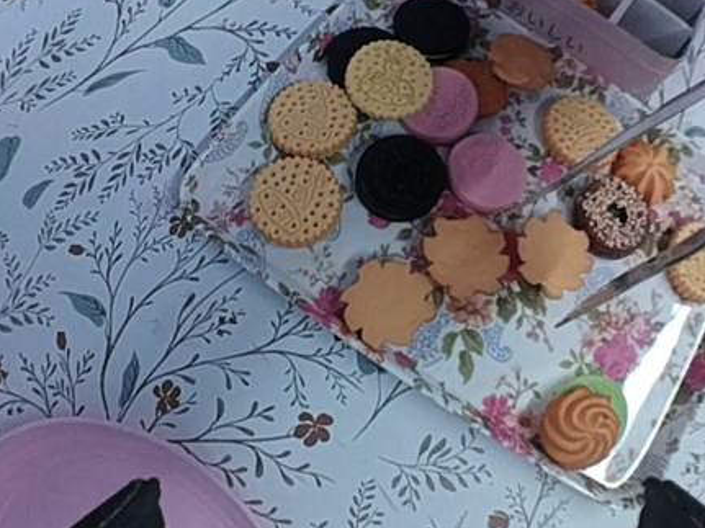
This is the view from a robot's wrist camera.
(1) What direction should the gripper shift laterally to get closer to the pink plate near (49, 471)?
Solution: left
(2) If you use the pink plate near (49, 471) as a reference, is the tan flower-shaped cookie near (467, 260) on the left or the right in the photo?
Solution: right
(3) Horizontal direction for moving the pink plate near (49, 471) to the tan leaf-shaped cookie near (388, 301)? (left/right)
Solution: right
